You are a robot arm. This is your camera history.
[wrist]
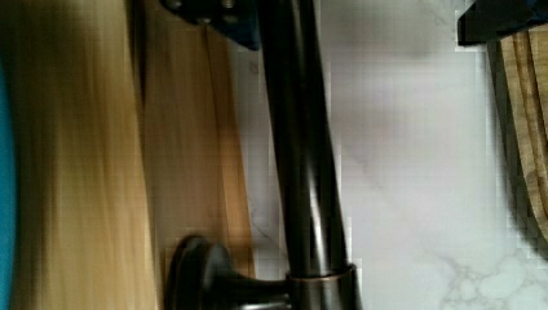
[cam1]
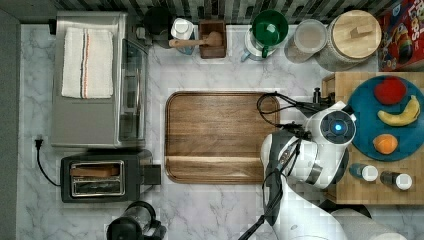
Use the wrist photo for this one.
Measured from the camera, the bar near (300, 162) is 14.0 centimetres away.
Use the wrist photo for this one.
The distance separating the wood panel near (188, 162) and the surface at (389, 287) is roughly 13.7 centimetres.
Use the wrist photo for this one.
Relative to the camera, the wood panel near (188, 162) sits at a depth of 15.6 centimetres.
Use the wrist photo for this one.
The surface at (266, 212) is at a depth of 22.9 centimetres.
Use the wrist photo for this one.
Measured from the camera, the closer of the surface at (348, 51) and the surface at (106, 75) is the surface at (106, 75).
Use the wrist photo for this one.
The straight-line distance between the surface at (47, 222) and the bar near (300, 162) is 7.8 centimetres.
